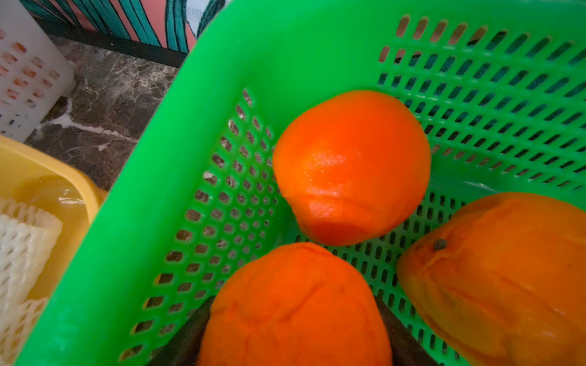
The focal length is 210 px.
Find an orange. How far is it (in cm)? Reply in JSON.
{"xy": [352, 156], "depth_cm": 8.3}
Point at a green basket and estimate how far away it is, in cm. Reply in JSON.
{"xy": [483, 65], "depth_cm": 9.4}
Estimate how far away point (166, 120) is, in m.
0.068
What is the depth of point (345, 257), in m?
0.137
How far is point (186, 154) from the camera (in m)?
0.070
